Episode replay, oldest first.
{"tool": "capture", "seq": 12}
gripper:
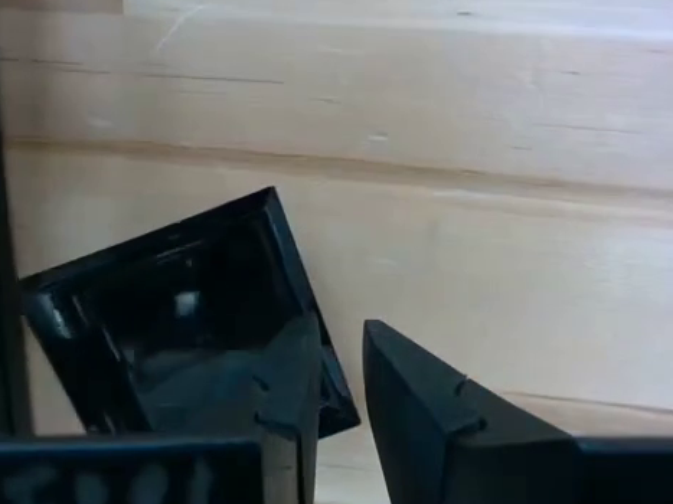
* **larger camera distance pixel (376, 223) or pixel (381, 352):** pixel (376, 223)
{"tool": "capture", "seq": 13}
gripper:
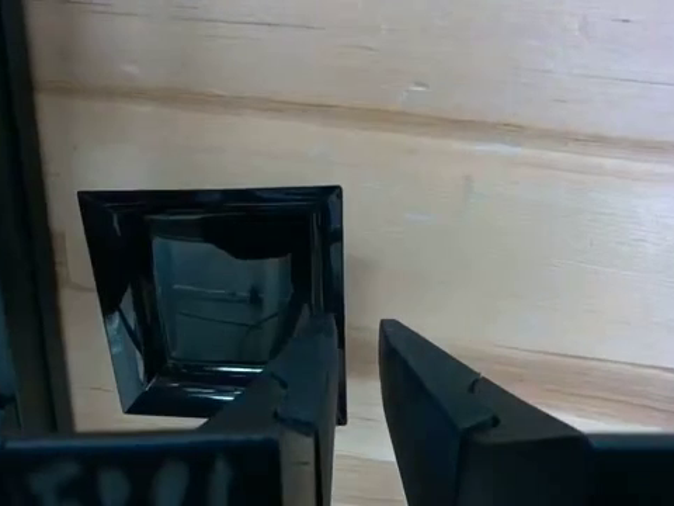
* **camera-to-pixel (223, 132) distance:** 11 cm
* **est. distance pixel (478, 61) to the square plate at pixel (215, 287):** 8 cm
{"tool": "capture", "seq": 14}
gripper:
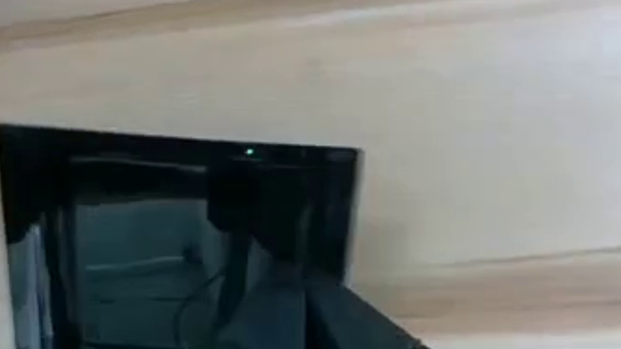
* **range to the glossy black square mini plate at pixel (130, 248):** 12 cm
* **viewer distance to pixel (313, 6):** 11 cm
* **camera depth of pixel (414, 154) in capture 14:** 12 cm
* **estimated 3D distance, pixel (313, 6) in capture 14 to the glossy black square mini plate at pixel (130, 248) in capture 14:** 6 cm
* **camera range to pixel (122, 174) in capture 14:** 12 cm
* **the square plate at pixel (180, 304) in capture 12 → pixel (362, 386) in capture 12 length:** 5 cm
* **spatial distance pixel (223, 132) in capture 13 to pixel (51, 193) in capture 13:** 5 cm
